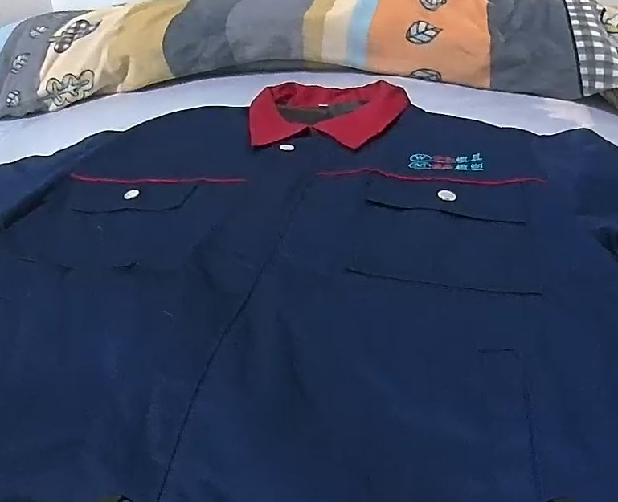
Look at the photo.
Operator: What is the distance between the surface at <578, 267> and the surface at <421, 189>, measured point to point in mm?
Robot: 133
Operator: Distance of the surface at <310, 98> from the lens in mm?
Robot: 559
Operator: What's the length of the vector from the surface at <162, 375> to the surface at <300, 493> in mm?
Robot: 101
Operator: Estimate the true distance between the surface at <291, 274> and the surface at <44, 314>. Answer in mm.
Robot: 169
